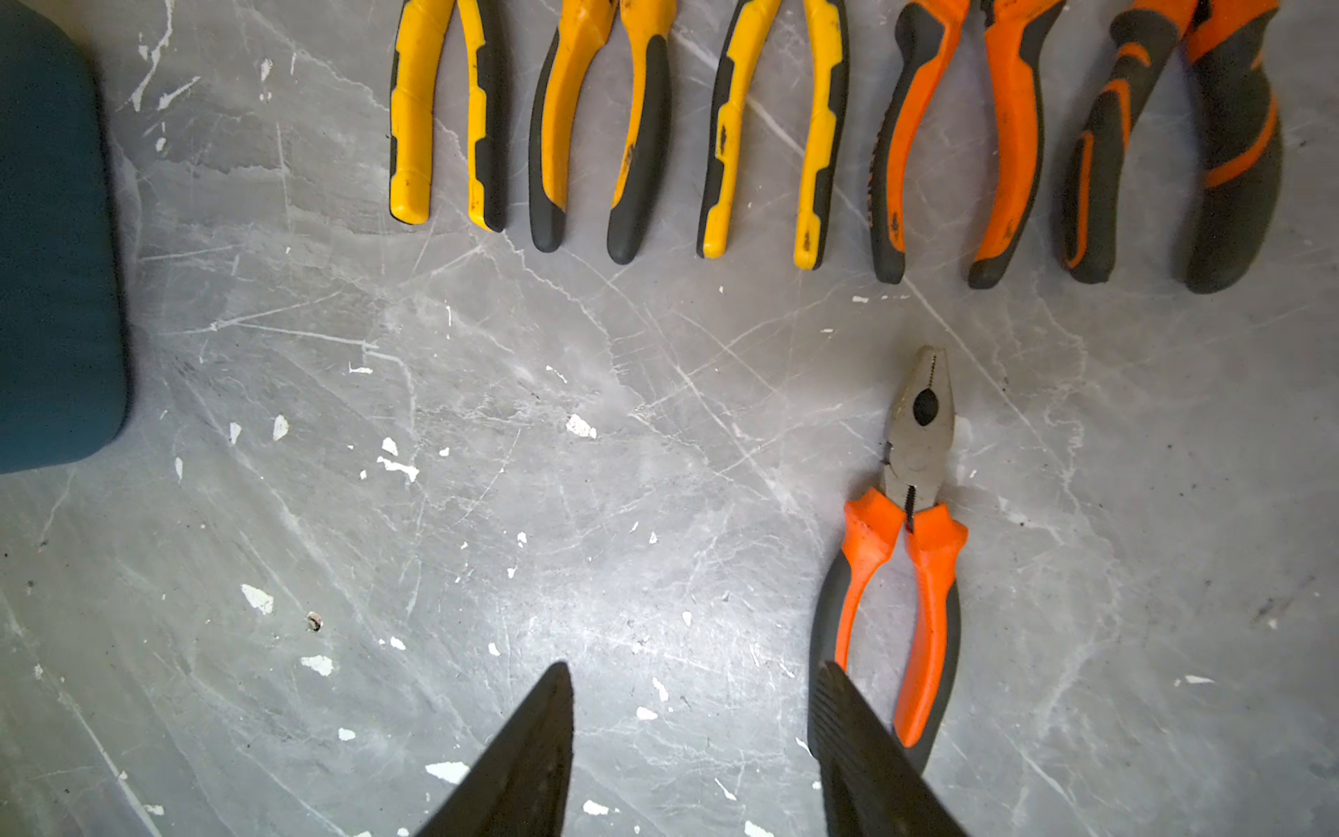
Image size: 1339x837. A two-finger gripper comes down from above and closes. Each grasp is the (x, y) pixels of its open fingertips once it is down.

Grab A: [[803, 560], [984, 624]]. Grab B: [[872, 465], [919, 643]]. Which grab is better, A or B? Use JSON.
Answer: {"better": "A", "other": "too_narrow"}

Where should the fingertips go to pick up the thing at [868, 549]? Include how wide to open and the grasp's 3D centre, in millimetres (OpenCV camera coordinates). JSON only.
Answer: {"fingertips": [[805, 536], [983, 571]], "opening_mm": 69, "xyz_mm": [86, 50, 193]}

